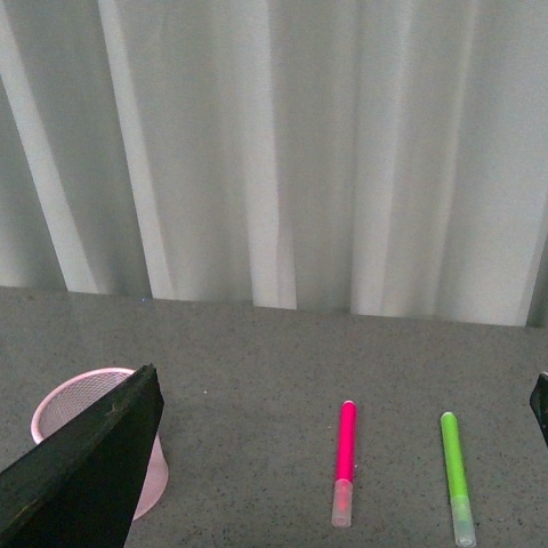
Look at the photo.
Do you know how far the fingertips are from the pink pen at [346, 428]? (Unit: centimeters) 36.3cm, roughly.
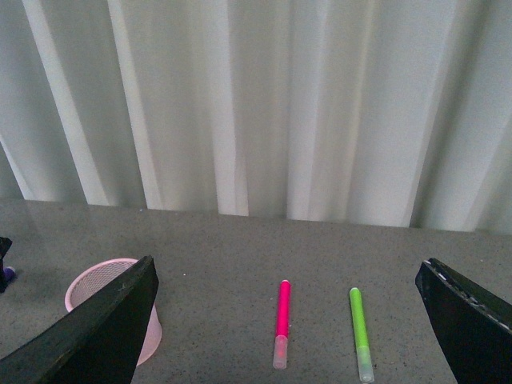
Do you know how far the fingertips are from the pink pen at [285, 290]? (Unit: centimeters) 37.9cm, roughly.
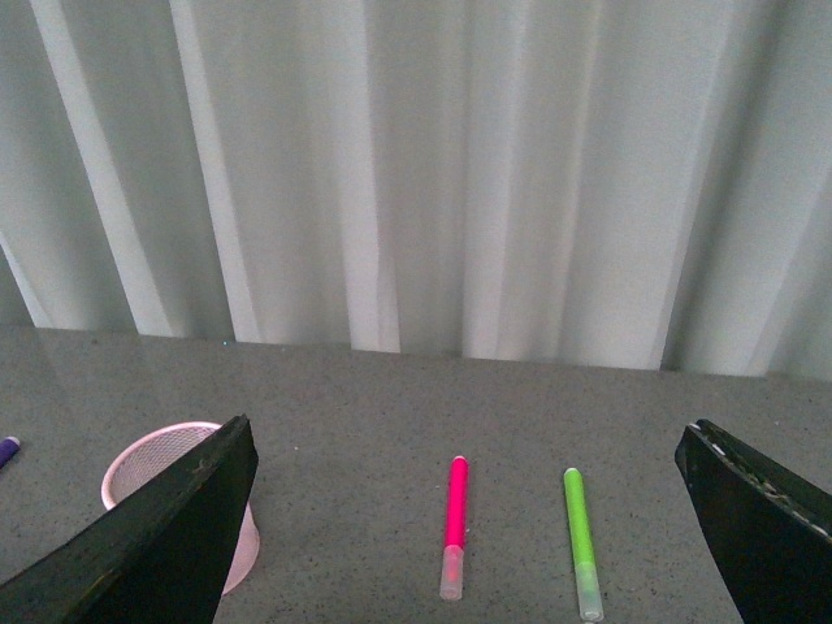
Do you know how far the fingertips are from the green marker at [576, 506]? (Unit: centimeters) 37.1cm, roughly.
